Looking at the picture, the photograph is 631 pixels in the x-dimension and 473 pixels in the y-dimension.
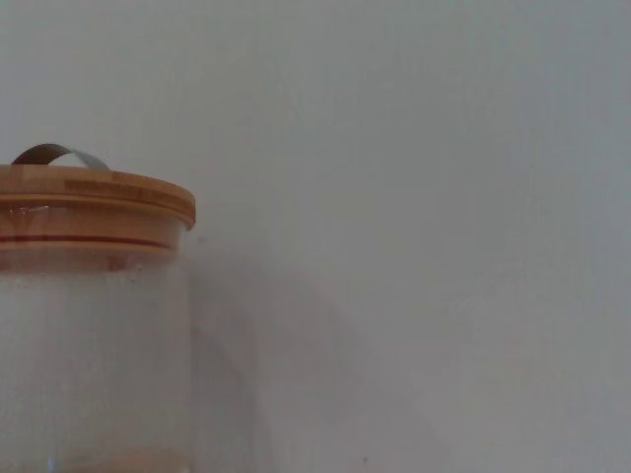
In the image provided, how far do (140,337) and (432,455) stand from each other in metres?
0.182

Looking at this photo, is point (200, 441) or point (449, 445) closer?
point (449, 445)

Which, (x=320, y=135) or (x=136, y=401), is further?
(x=320, y=135)

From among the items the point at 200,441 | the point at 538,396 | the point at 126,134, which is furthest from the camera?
the point at 126,134

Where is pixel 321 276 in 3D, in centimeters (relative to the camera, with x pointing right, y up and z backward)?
(0.0, -2.4, -38.4)

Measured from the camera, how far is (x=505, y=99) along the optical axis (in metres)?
0.369

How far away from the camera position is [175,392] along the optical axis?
303 mm

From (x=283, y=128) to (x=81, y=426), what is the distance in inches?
8.91

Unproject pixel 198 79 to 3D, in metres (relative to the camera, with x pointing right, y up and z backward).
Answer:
(-0.089, 0.115, -0.430)

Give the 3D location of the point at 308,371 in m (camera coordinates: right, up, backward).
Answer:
(-0.009, -0.084, -0.379)

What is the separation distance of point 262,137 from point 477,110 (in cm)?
14.3

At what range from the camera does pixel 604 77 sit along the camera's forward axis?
35.6 cm

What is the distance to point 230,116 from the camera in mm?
419

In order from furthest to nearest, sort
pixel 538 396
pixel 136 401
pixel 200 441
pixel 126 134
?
pixel 126 134
pixel 200 441
pixel 538 396
pixel 136 401

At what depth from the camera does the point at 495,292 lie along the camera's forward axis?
0.354 meters

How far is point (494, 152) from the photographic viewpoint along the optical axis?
365mm

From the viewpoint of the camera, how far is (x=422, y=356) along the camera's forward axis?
360mm

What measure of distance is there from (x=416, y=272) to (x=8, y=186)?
0.226 metres

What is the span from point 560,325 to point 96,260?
9.89 inches

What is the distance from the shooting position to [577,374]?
1.102ft

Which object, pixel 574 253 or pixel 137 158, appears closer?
pixel 574 253

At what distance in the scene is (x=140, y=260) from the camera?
292mm

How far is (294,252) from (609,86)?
215mm
